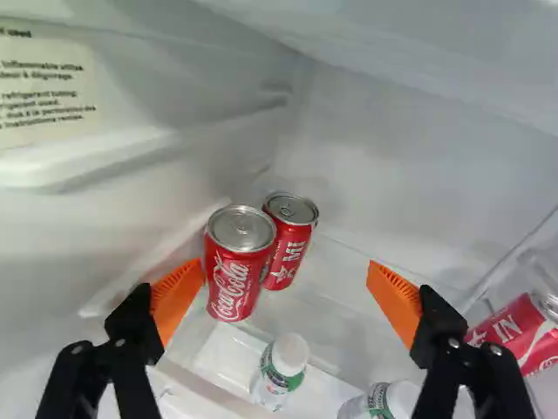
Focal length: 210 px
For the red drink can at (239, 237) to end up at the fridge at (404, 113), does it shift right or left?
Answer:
right
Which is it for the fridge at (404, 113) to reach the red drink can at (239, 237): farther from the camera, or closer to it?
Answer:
closer
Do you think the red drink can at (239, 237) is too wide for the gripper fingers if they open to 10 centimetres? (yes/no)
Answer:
No
